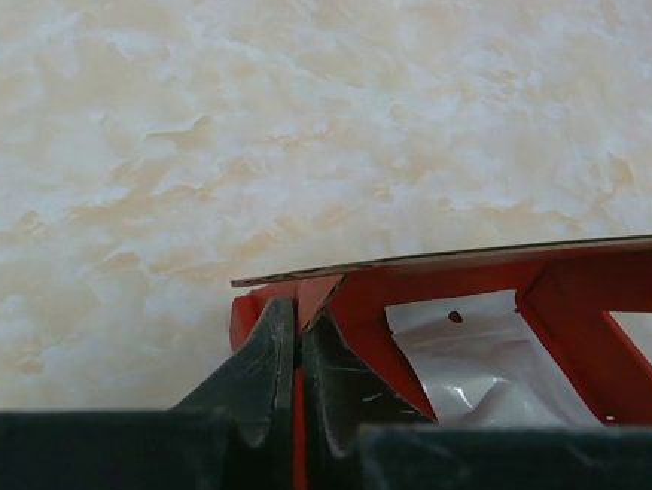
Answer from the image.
<question>Estimate the camera's range to the spot at <302, 309>.</question>
<answer>around 13.4 cm</answer>
<question>How far away does the spot at <558, 163> sit from the point where this was shot?</question>
<answer>around 28.9 cm</answer>
<question>Okay, the spot at <55, 134> versus the spot at <630, 97>: which one's closer to the camera?</question>
<answer>the spot at <55, 134></answer>
<question>Work out how far the spot at <419, 82> is from the camera's viewpoint.</question>
<answer>around 28.9 cm</answer>
